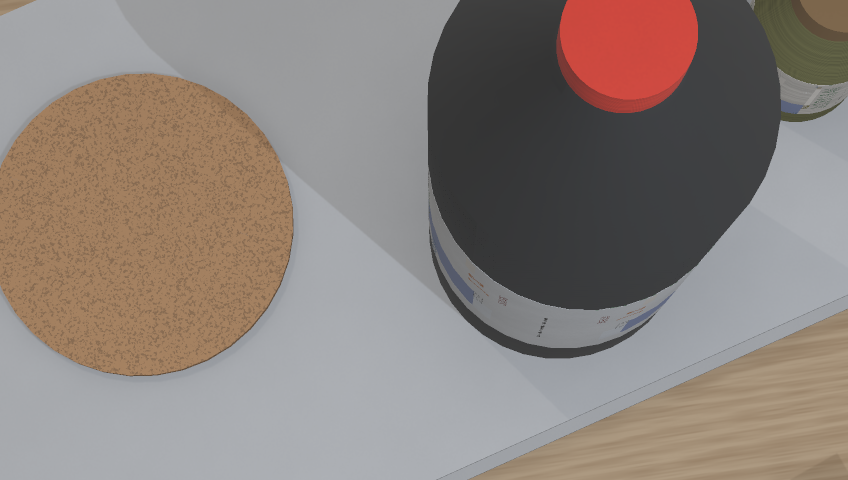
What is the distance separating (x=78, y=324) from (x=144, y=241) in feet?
0.118

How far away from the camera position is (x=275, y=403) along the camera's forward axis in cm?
83.1

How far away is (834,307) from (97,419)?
31.7cm

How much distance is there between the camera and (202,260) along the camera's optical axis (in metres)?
0.834

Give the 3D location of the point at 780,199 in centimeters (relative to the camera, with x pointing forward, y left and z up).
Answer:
(84.0, -12.2, 1.4)

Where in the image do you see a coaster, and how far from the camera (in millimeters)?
(142, 224), 835 millimeters

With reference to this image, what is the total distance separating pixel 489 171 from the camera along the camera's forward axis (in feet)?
1.934

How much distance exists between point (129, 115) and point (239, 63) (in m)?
0.042

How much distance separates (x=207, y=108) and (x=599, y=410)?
0.229 meters

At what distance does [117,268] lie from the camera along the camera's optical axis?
32.81 inches

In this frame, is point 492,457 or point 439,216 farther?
point 492,457

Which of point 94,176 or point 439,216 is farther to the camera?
point 94,176

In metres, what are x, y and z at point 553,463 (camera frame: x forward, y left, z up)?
(0.981, -0.052, -0.090)

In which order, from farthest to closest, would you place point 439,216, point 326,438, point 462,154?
point 326,438 > point 439,216 > point 462,154

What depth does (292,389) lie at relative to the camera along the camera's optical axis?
832 millimetres

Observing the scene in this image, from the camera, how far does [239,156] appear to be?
33.01 inches

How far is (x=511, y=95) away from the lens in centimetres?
57.2

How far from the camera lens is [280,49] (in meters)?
0.848
